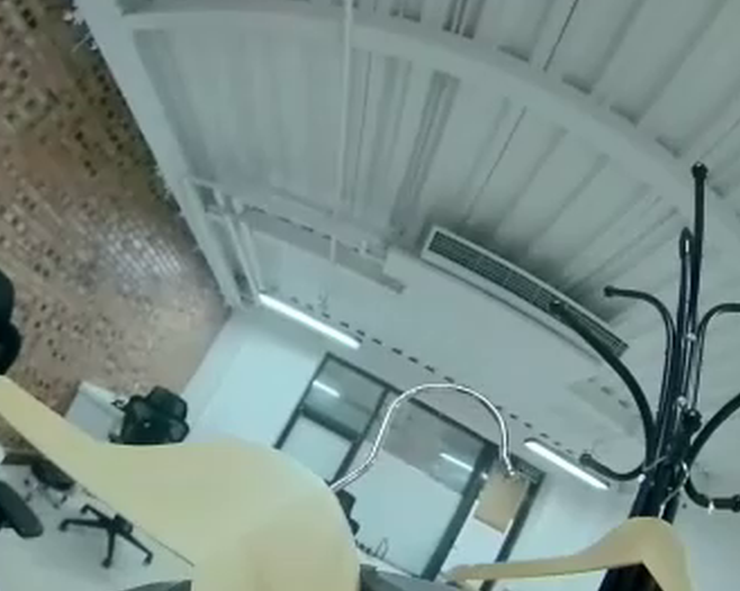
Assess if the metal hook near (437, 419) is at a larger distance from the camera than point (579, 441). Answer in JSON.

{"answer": true}

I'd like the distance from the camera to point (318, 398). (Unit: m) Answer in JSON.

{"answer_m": 6.03}

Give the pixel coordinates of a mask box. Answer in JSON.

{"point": null}

